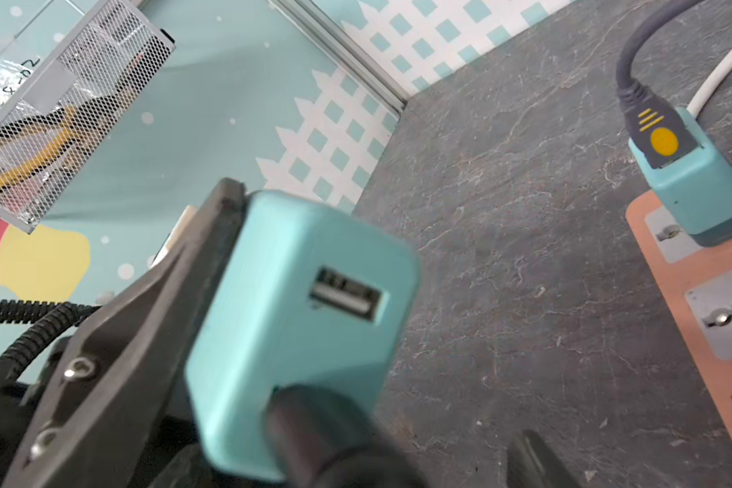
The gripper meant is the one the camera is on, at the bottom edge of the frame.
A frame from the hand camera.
1. Alignment to the teal USB adapter, two components please: lateral and vertical.
(A) left by 9 mm and up by 46 mm
(B) left by 9 mm and down by 46 mm
(A)
2. Camera distance of the teal USB adapter?
(A) 66 mm
(B) 35 mm
(A)
